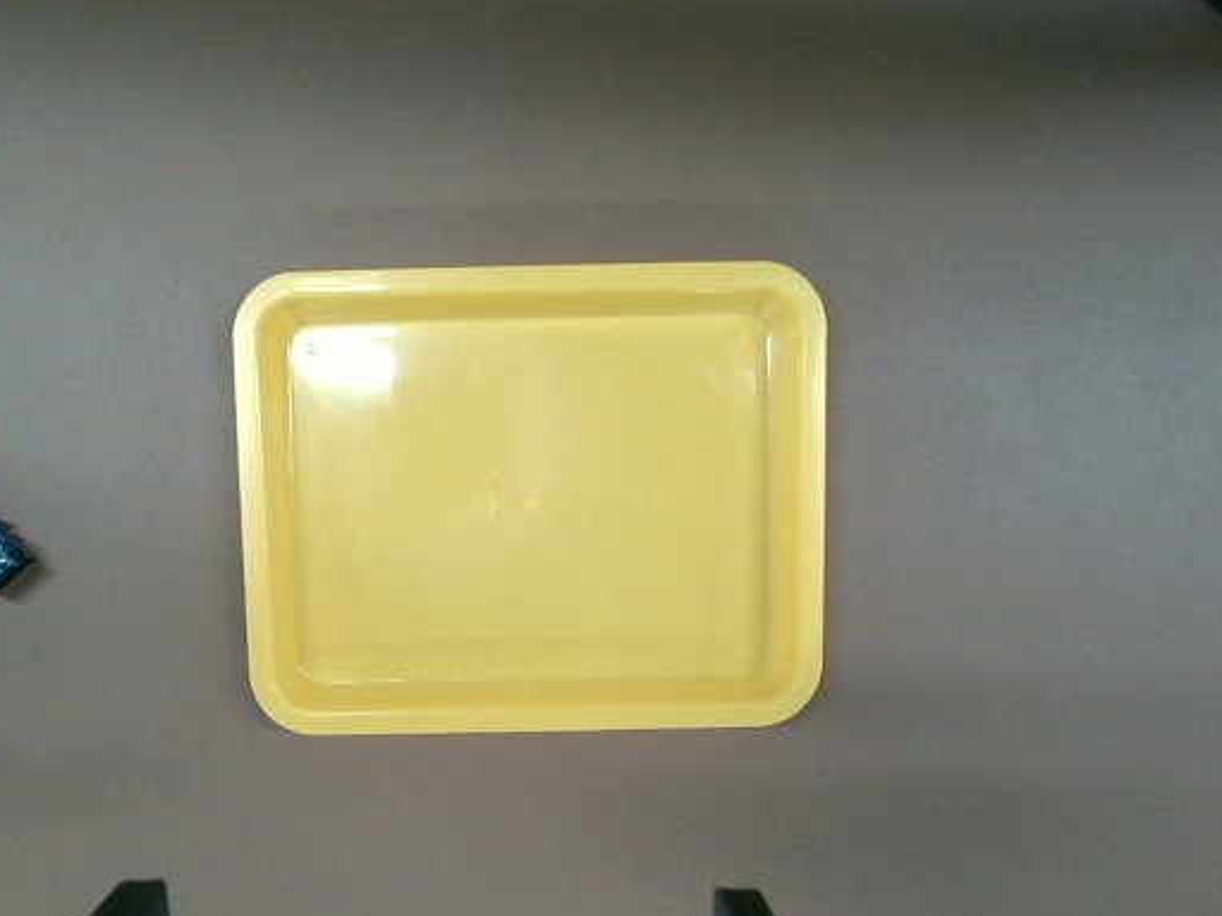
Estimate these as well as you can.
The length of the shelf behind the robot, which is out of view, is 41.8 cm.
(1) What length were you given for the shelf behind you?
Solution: 41.8 cm
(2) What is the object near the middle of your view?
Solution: It is an empty yellow tray with rounded corners.
(3) I'm wondering whether the yellow tray seen at x=529, y=496 is less wide than 60 centimetres. True or false?
Solution: true
(4) Give the depth of the yellow tray seen at x=529, y=496 relative to the camera. Round it. Say it as you would aloud.
Solution: fifty-six centimetres
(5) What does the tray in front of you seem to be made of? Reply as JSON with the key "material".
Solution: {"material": "plastic"}
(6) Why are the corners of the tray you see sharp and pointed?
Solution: They aren't; the corners are rounded.
